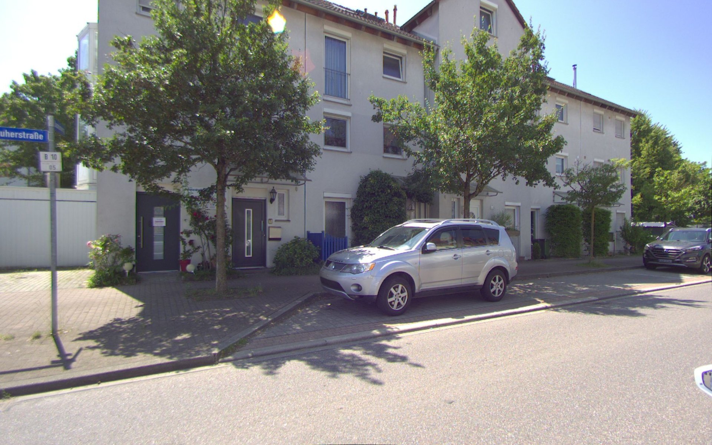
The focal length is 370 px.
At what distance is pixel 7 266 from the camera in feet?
35.8

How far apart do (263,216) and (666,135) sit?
48.5 metres

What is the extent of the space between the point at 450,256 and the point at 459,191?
574cm

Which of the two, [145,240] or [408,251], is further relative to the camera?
[145,240]

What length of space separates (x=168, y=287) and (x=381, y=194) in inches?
264

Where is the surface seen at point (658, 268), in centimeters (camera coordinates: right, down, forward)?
(1116, 155, 1359)

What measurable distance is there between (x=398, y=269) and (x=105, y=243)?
6.79 meters

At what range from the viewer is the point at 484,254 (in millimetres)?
7701

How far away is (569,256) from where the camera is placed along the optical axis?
16826 mm

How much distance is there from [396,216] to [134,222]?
7562 millimetres

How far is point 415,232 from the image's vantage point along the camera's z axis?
867 centimetres

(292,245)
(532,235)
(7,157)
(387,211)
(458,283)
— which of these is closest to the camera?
(458,283)

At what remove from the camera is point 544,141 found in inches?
361

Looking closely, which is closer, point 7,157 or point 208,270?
point 208,270

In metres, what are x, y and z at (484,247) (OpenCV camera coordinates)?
(2.69, 0.46, 7.78)

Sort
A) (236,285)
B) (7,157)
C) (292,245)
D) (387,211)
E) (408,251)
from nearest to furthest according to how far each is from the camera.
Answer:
(408,251), (236,285), (292,245), (387,211), (7,157)

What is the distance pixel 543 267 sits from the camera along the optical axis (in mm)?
12256

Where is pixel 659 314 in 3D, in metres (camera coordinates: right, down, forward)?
(5.55, 1.58, 6.74)

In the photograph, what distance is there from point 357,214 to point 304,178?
6.85 ft

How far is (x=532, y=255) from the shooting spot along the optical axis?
53.7 ft

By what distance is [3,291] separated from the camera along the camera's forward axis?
7.05 meters

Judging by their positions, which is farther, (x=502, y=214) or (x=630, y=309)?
(x=502, y=214)

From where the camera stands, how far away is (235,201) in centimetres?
1104
